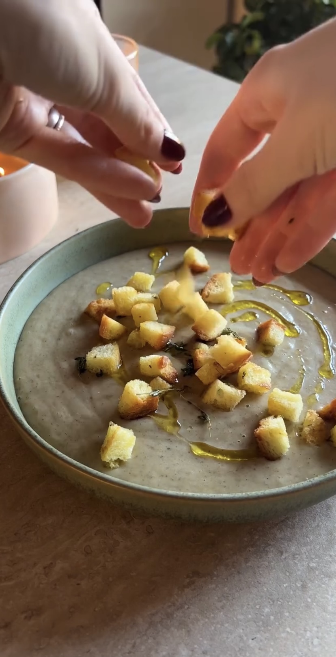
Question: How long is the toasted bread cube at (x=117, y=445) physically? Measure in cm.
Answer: 2

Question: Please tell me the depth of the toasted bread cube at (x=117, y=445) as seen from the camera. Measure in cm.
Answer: 44

